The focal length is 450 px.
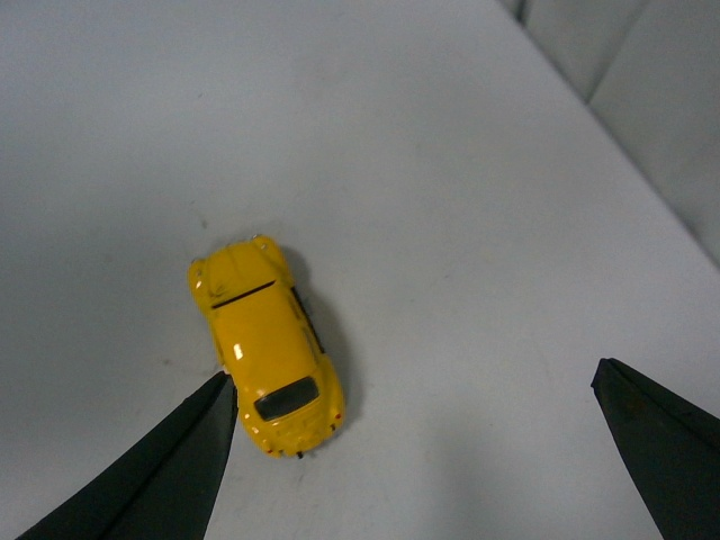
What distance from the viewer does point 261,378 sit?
0.179 meters

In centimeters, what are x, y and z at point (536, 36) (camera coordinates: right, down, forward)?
(11.8, -16.0, 29.7)

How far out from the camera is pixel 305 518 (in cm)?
19.1

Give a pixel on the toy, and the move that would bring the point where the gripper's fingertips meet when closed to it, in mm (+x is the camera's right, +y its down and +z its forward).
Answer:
(268, 348), offset (-45, 7, 82)

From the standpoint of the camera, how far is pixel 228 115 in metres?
0.279

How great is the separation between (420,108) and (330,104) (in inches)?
2.29

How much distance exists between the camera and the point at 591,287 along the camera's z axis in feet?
0.797

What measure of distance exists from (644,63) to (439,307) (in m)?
0.161

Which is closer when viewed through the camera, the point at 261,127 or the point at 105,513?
the point at 105,513

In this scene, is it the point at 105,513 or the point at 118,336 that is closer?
the point at 105,513

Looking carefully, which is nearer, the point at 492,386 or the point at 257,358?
the point at 257,358

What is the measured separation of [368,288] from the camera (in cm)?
23.6

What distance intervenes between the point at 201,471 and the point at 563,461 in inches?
7.11

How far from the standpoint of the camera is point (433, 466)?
202 millimetres

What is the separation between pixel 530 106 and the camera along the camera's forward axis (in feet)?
0.967

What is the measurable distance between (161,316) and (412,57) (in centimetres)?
23.4

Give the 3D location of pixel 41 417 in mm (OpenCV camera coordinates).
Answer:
(-145, 65, 202)

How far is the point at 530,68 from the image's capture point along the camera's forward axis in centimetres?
30.8
